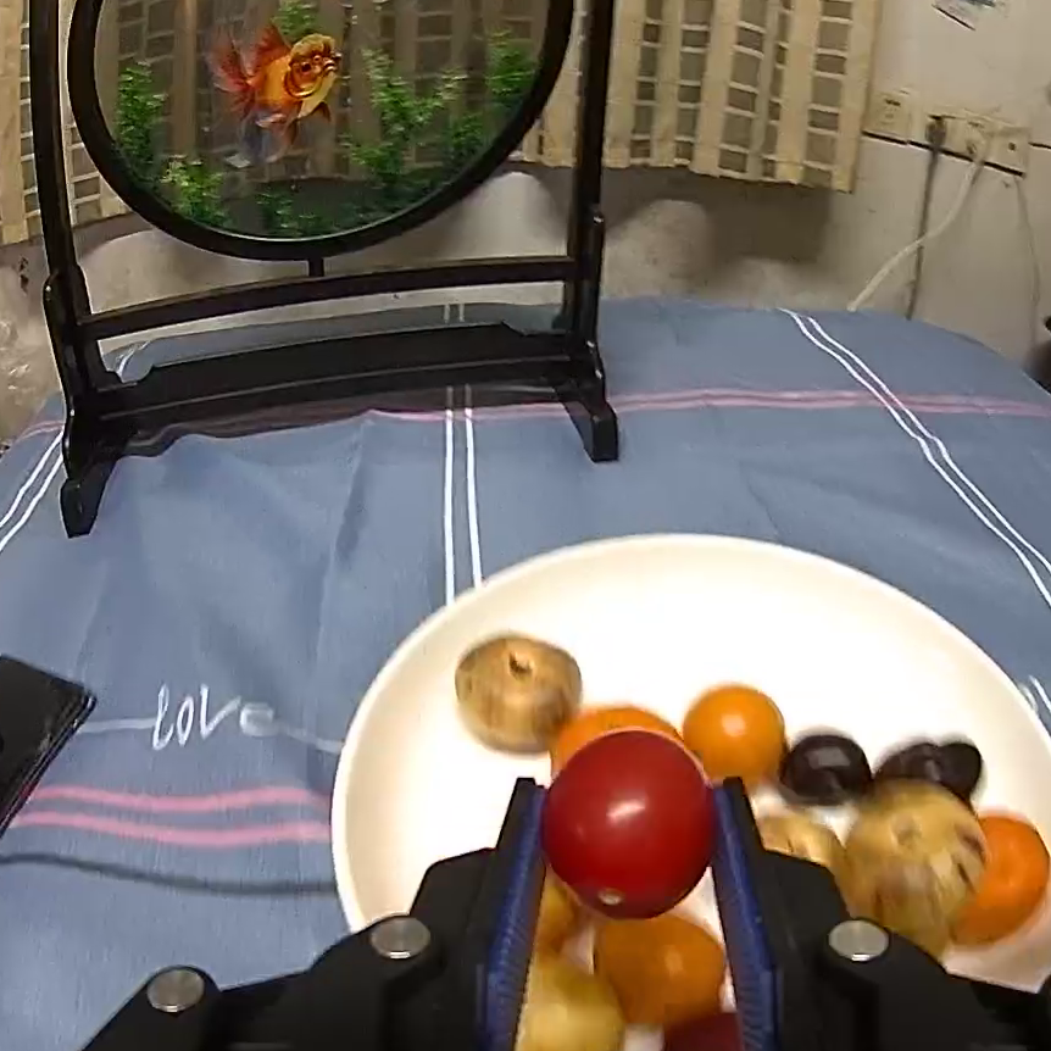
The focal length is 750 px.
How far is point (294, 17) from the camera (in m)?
0.292
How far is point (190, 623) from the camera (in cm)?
30.4
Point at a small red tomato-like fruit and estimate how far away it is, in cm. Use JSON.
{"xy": [628, 815], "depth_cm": 10.3}
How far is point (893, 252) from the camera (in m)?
1.093
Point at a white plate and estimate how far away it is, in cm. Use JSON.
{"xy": [656, 617], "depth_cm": 31.9}
